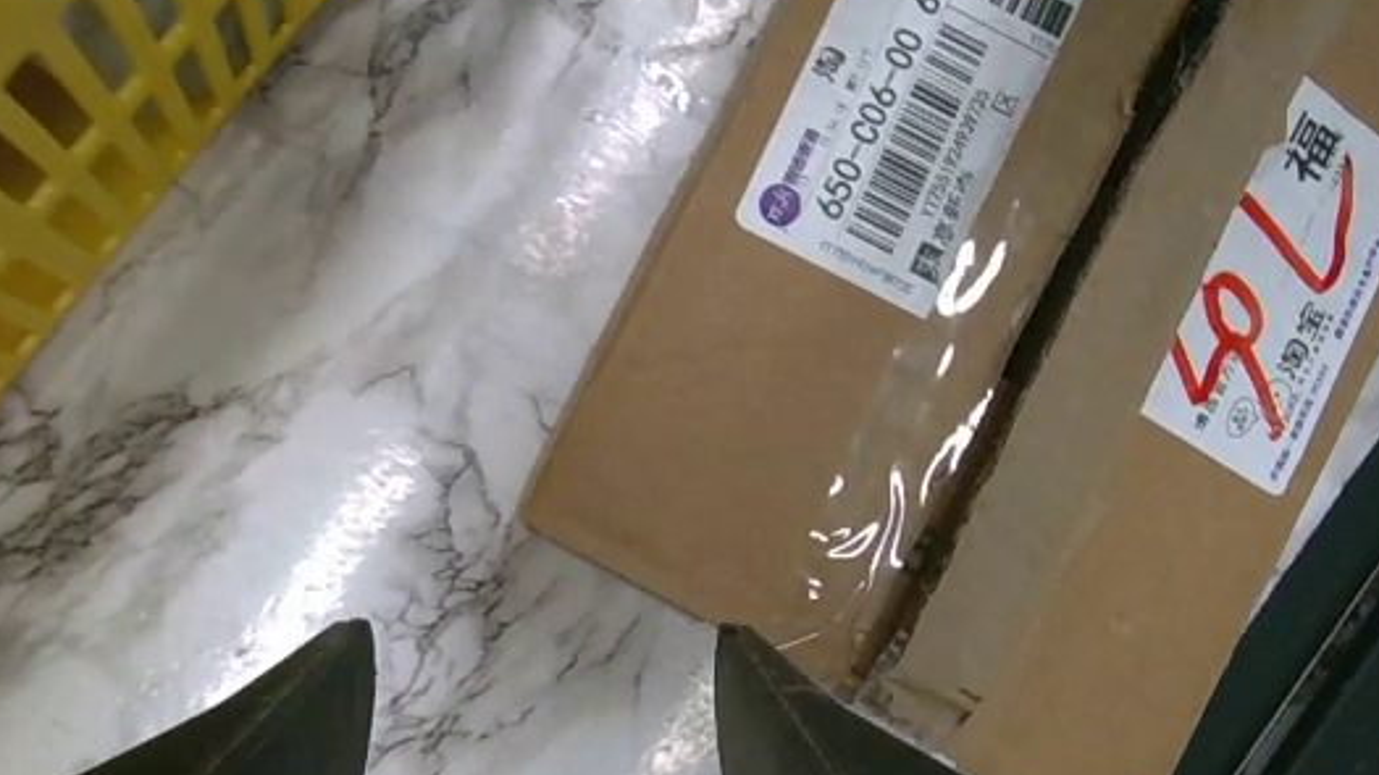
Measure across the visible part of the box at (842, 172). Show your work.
Actual span ≈ 7.2 cm
Endpoints: (729, 113), (1044, 280)
Apparent span = √((1044 - 729)² + (280 - 113)²) = 357 px
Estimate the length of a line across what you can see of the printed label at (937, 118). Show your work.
Actual span ≈ 4.4 cm
Endpoints: (810, 58), (1007, 151)
Apparent span = √((1007 - 810)² + (151 - 58)²) = 218 px
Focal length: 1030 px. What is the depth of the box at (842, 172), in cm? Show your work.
Distance = focal length · actual span / apparent span = 1030 · 7.2 / 357 = 20.8 cm
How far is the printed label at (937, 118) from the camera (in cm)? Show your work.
Distance = focal length · actual span / apparent span = 1030 · 4.4 / 218 = 20.8 cm
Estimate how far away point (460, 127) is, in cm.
29.1
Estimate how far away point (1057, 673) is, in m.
0.203
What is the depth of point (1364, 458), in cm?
31.9
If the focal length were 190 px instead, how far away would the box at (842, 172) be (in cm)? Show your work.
Distance = focal length · actual span / apparent span = 190 · 7.2 / 357 = 3.8 cm
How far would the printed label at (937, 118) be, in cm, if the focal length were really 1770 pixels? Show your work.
Distance = focal length · actual span / apparent span = 1770 · 4.4 / 218 = 35.7 cm
